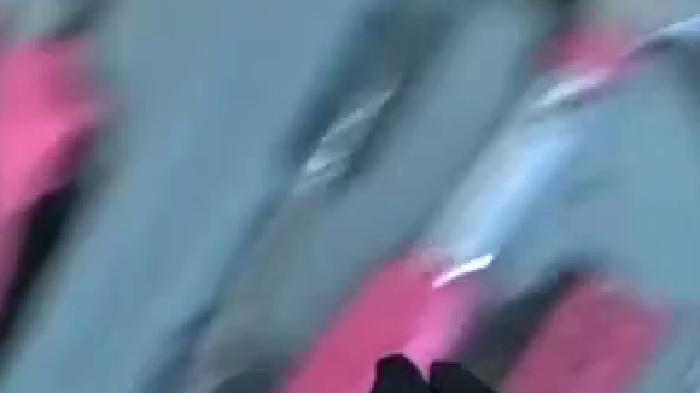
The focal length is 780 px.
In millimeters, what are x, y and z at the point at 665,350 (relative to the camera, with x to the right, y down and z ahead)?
(70, 34, 170)

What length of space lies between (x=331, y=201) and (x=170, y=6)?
0.052 m

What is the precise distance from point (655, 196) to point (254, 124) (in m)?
0.087

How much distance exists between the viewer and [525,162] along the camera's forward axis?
0.548 ft

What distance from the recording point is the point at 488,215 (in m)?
0.168

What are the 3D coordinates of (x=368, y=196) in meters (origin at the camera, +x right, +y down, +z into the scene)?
(0.004, 0.000, 0.167)

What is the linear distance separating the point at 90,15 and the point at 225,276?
6.0cm

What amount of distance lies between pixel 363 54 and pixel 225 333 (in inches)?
2.60

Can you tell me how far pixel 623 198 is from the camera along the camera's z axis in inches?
6.61

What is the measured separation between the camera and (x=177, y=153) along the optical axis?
0.543ft

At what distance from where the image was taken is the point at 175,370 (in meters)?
0.168

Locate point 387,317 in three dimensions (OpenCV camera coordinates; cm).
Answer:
(0.8, 2.6, 16.8)

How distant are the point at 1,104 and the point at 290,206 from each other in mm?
63

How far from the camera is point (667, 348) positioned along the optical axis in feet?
0.558

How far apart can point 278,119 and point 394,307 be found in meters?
0.047

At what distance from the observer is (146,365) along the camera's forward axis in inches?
6.61

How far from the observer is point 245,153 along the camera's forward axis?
0.545 ft

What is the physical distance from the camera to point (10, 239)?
16.5 centimetres
